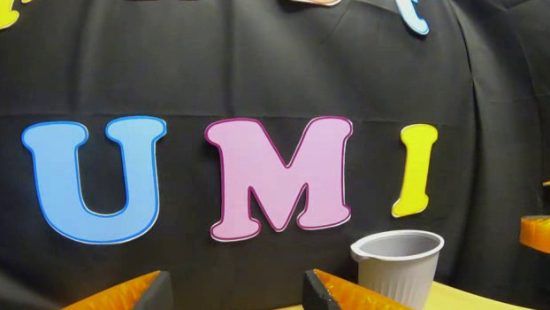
**Question:** So is the spot at <301, 28> further from the camera than 10 inches, would you say? Write 1 for yes and 0 for no.
**Answer:** 1

**Question:** So is the spot at <144, 58> further from the camera than 30 inches, would you say? Write 1 for yes and 0 for no.
**Answer:** 0

**Question:** So is the spot at <187, 104> further from the camera than 41 inches, would you say? Write 1 for yes and 0 for no.
**Answer:** 0

**Question:** So is the spot at <243, 33> further from the camera than 37 inches, would you say? Write 1 for yes and 0 for no.
**Answer:** 0

**Question:** So is the spot at <261, 124> further from the camera than 30 inches, would you say? Write 1 for yes and 0 for no.
**Answer:** 0

**Question:** So is the spot at <334, 174> further from the camera than 47 inches, would you say? Write 1 for yes and 0 for no.
**Answer:** 0

**Question:** Let me know the depth of the spot at <269, 196>. (in inches)
**Answer:** 22.8

